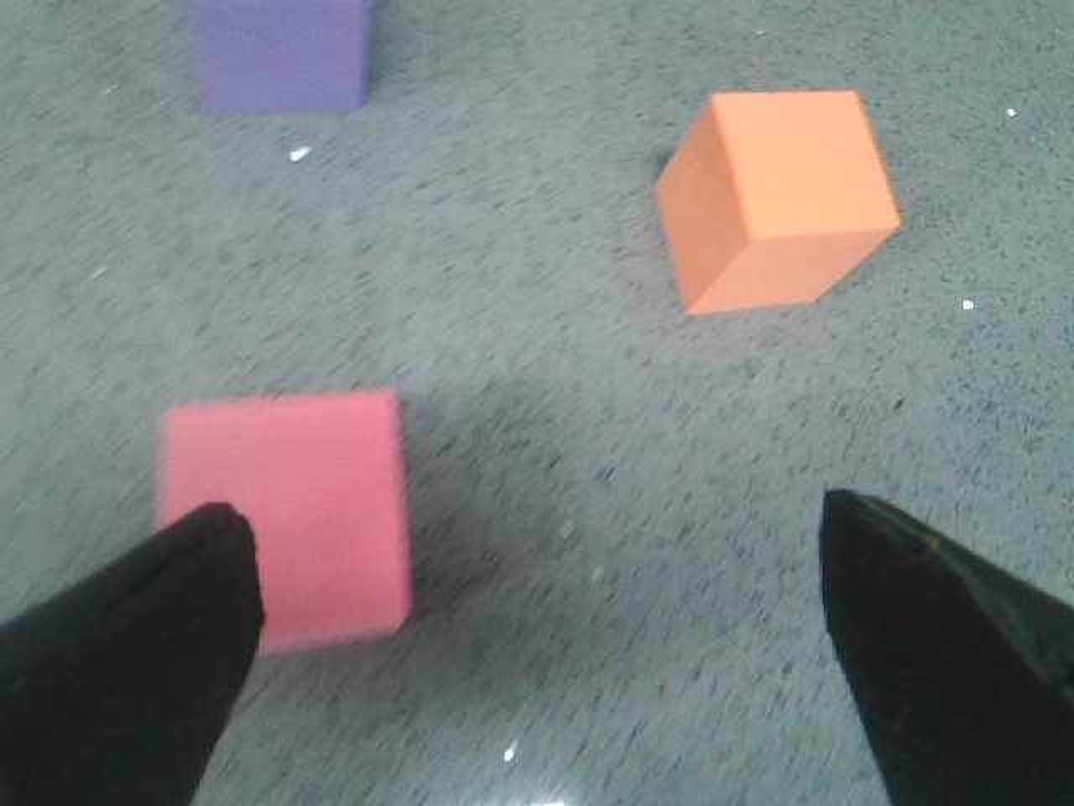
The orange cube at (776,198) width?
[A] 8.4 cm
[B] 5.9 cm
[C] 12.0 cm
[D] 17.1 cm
A
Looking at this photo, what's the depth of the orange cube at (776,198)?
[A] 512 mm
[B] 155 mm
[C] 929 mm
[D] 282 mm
D
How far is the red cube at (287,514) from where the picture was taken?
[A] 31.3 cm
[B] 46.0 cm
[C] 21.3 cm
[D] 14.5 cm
C
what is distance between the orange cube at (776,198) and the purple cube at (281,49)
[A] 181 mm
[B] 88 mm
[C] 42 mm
A
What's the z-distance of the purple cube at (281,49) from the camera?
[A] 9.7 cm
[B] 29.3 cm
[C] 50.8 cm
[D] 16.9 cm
B
